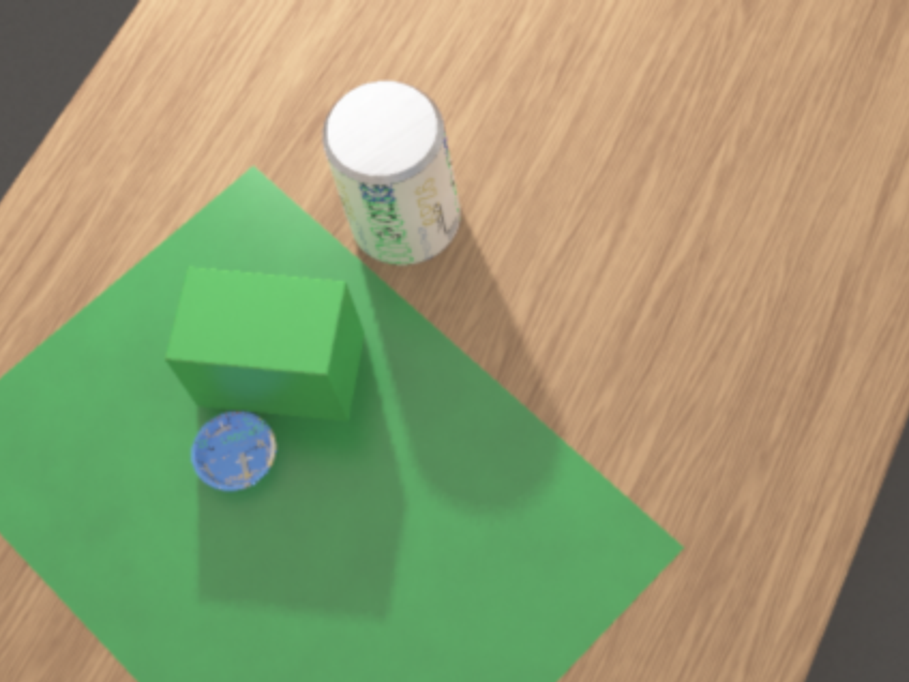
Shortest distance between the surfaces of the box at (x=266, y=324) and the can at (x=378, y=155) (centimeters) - 5.1 centimeters
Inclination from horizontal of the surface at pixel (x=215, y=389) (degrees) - 90 degrees
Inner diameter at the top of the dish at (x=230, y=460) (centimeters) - 4.7 centimeters
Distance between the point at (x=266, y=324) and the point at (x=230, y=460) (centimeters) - 9.8 centimeters
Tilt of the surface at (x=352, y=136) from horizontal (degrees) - 0 degrees
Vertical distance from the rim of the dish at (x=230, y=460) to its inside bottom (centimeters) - 0.9 centimeters
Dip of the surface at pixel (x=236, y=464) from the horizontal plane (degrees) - 0 degrees
